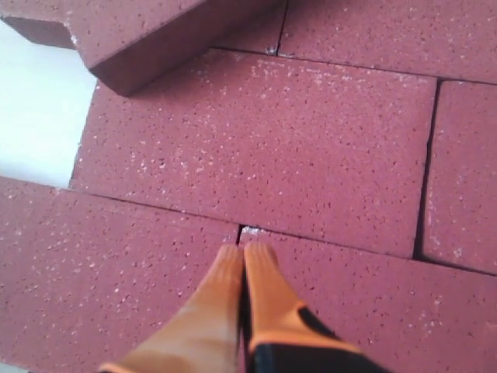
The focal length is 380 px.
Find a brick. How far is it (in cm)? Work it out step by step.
Pixel: (461, 197)
Edges: (460, 83), (460, 265)
Span in the image = 265 - 83 = 182 px
Real span: about 11.5 cm
Distance from the camera = focal length * real span / span in the image = 380 * 11.5 / 182 = 24.0 cm
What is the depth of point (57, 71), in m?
0.35
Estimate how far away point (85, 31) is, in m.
0.24
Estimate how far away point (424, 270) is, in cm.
23.5
